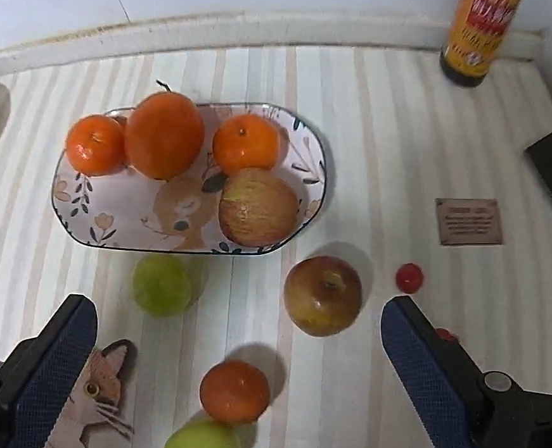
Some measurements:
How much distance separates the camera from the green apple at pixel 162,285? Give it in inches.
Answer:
11.9 in
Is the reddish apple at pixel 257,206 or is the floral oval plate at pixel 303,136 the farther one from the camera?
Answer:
the floral oval plate
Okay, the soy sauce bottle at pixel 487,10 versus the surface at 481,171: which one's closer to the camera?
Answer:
the soy sauce bottle at pixel 487,10
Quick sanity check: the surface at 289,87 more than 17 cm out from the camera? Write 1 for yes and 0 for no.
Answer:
1
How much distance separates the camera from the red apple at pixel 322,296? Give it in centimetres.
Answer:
28.9 cm
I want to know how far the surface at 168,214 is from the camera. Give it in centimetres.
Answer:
36.6 cm
